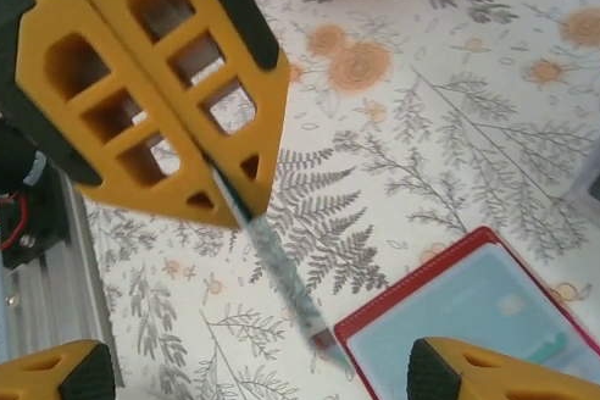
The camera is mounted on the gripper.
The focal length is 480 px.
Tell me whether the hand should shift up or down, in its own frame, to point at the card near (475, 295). down
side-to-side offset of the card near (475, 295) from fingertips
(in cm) 11.1 cm to the right
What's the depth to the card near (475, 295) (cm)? 24.6 cm
